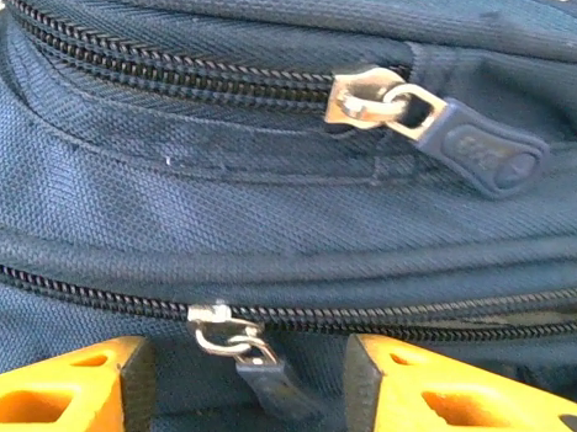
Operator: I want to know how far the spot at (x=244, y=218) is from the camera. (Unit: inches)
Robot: 3.6 in
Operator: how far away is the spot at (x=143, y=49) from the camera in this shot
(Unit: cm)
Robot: 7.7 cm
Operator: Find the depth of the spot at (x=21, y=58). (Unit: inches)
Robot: 3.4 in
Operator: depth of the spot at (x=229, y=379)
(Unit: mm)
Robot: 101 mm
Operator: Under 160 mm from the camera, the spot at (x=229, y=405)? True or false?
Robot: true
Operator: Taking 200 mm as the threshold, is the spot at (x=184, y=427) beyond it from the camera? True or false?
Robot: false
